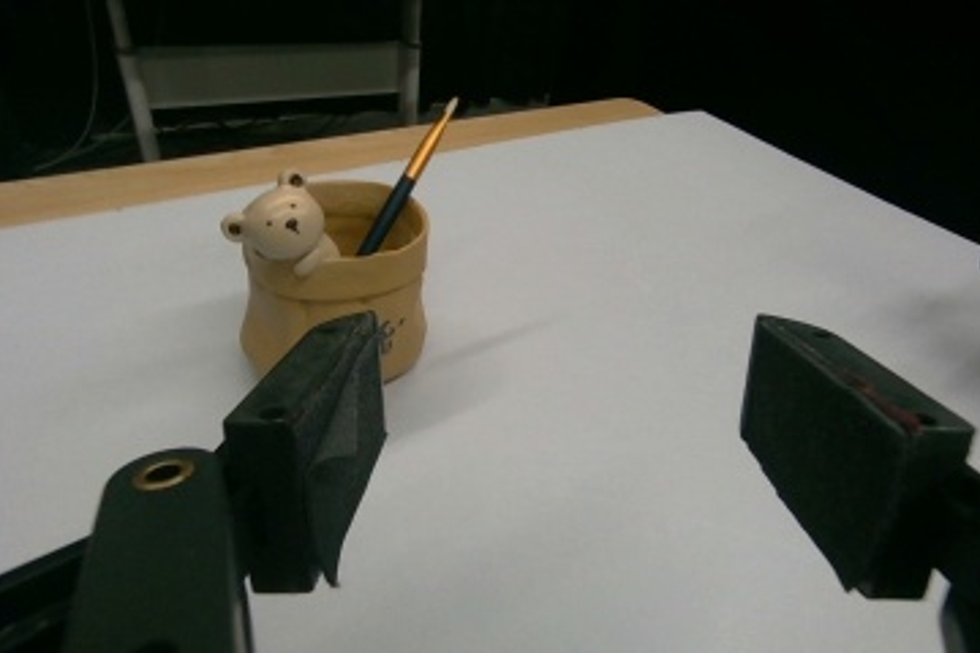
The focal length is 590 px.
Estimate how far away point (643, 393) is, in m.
0.31
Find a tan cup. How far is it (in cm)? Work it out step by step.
Pixel: (352, 284)
Endpoints: (248, 276), (419, 282)
Span in pixels = sqrt((419 - 248)^2 + (282 - 276)^2) = 171 px
Actual span ≈ 7.0 cm
Depth = focal length * actual span / span in pixels = 590 * 7.0 / 171 = 24.2 cm
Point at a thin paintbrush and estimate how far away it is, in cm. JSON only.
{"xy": [387, 216], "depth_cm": 26.5}
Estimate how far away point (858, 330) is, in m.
0.38
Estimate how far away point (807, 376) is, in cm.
8.3
